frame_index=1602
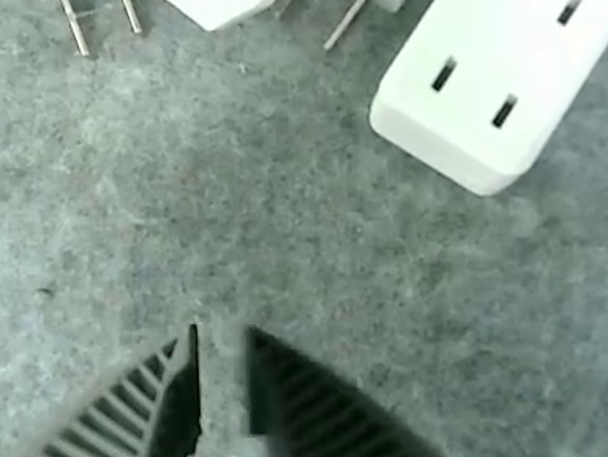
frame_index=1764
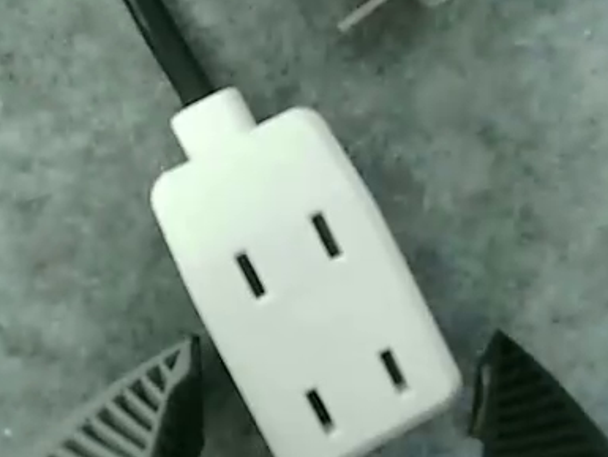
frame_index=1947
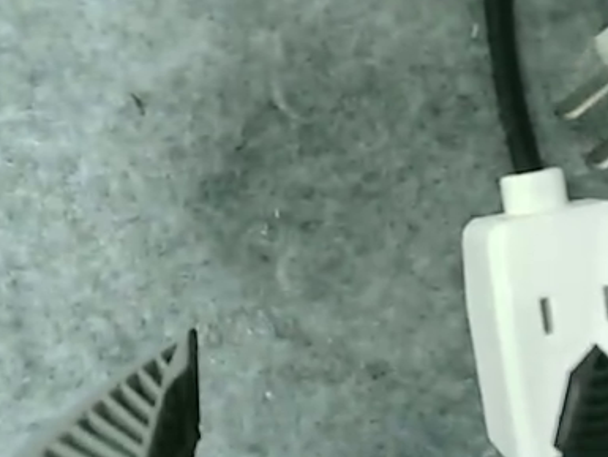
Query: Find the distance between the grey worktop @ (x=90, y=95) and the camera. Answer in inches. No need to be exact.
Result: I'd estimate 4 inches.
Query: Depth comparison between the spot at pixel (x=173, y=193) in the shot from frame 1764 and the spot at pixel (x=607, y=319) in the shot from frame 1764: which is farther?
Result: That would be the spot at pixel (x=607, y=319) in the shot from frame 1764.
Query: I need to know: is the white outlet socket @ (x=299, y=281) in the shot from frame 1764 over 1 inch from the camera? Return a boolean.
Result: True
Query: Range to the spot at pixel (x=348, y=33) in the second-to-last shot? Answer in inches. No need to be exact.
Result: About 4 inches from the camera.
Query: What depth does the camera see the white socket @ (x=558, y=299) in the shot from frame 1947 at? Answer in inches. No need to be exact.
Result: Close to 4 inches.
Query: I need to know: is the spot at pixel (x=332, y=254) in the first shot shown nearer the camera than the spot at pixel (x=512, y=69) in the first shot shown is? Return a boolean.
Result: False
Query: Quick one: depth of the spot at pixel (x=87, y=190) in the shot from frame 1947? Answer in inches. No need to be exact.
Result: Around 4 inches.
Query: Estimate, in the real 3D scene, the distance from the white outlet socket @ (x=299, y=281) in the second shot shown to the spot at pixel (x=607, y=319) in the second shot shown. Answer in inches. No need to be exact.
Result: roughly 2 inches
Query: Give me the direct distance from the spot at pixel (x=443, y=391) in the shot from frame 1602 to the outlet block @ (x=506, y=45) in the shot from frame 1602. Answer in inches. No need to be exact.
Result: approx 2 inches
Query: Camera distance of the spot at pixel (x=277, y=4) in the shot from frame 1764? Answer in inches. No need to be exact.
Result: Depth: 4 inches.
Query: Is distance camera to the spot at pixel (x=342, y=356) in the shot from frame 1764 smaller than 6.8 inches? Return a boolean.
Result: True
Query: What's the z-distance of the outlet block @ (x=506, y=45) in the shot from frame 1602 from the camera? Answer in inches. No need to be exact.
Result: Approximately 4 inches.
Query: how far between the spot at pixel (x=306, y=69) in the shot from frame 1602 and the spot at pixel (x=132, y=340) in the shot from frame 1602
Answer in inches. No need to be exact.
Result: Roughly 2 inches.
